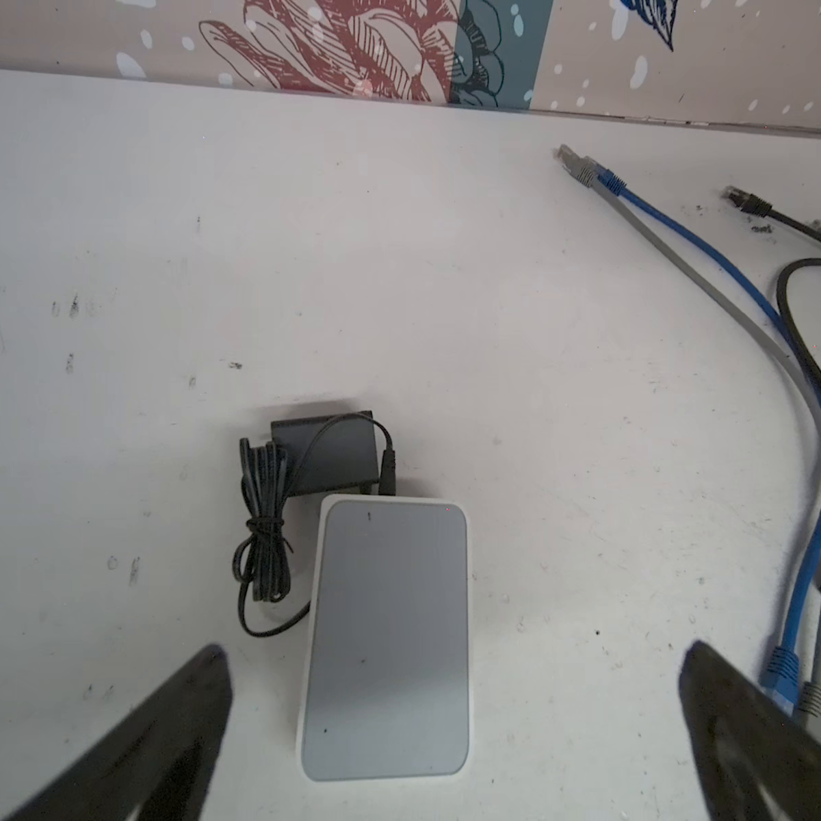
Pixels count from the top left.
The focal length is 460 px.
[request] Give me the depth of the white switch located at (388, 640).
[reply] 19.5 centimeters
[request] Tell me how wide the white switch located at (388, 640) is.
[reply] 6.7 centimeters
